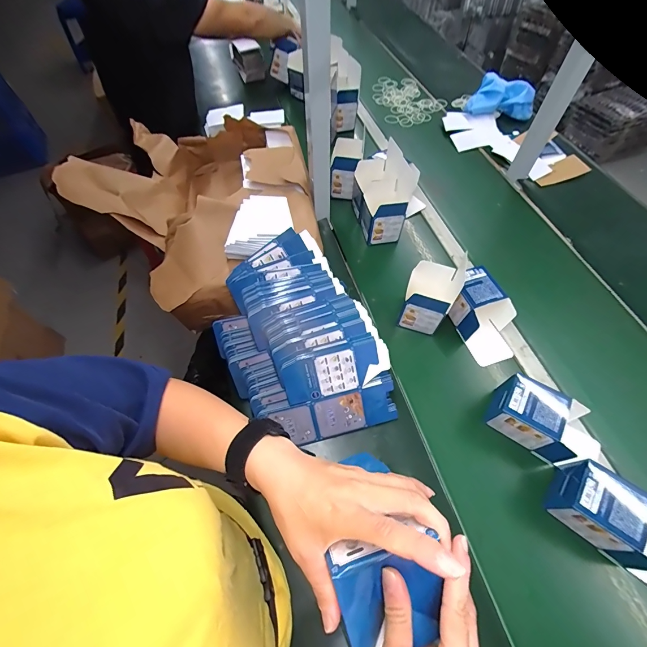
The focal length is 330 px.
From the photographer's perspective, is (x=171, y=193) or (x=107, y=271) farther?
(x=107, y=271)

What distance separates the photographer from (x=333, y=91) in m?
0.884

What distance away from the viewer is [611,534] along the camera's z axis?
45.1cm

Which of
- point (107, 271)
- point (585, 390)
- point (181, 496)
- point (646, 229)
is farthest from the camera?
point (107, 271)

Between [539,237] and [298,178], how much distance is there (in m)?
0.607

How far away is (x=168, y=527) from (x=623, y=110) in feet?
8.046

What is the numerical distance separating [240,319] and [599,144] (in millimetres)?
2170

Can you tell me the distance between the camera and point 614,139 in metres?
1.688

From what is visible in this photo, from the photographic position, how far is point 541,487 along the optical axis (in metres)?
0.565

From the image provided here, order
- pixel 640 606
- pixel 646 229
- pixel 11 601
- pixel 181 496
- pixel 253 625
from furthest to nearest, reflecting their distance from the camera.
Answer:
pixel 646 229 > pixel 640 606 > pixel 253 625 > pixel 181 496 > pixel 11 601

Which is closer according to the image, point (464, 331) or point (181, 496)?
point (181, 496)

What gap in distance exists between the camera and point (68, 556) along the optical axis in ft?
0.545

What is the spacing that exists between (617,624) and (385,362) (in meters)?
0.485

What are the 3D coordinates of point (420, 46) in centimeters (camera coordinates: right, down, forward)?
(42.7, -122.0, 143.4)

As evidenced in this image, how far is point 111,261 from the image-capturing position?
5.150ft

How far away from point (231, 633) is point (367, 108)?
4.139 ft

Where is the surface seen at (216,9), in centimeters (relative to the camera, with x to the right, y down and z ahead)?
(-28.1, -82.2, 85.5)

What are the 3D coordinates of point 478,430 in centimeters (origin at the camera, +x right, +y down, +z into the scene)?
(30.3, 20.8, 63.7)

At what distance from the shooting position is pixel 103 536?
7.10 inches

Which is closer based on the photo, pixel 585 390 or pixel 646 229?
pixel 585 390

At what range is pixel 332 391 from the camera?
54.9 centimetres

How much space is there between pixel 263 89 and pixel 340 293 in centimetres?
99.8

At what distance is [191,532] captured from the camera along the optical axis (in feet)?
0.701
